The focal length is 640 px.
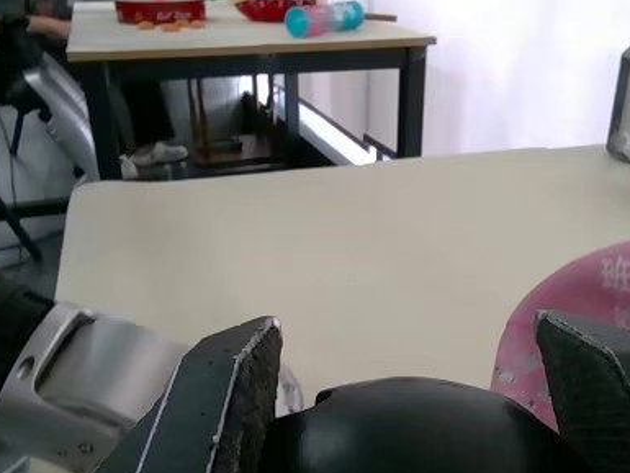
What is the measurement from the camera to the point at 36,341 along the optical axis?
234 mm

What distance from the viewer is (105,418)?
226 millimetres

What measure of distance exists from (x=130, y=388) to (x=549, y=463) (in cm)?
18.9

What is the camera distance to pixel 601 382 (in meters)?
0.074

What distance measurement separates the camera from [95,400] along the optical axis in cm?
22.7

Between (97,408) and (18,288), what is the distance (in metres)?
0.061

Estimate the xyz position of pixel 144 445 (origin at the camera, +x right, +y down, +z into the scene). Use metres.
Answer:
(-0.018, 0.022, 0.065)

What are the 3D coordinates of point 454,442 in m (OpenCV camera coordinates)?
(0.017, 0.025, 0.074)

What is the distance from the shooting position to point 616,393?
7.0cm

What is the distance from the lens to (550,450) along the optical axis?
76 millimetres

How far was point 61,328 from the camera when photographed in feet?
0.777

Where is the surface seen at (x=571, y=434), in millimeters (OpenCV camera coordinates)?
(35, 27, 83)

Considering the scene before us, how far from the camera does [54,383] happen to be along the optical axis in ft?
0.752

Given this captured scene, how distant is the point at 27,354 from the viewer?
0.759 ft
